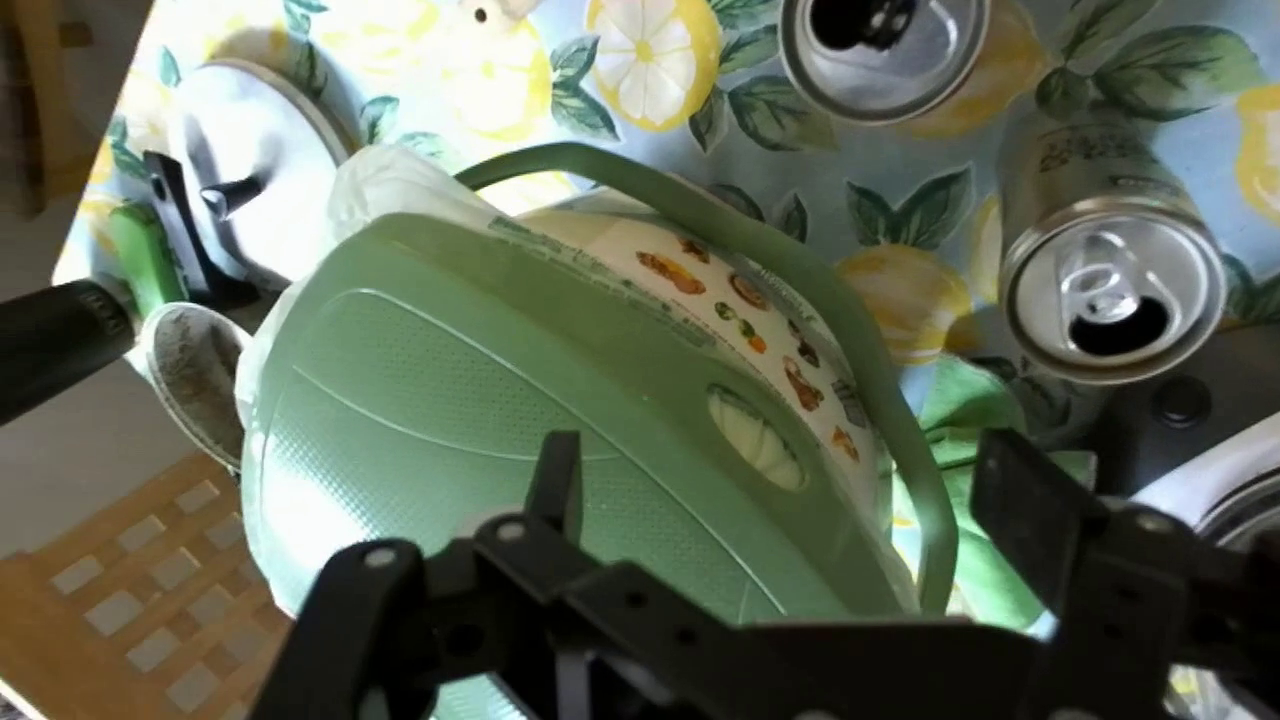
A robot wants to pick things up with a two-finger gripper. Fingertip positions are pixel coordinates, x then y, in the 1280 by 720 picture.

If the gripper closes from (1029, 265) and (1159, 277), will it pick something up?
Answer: No

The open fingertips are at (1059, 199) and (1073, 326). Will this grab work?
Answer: No

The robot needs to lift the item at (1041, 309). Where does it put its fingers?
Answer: [[967, 292], [1253, 221]]

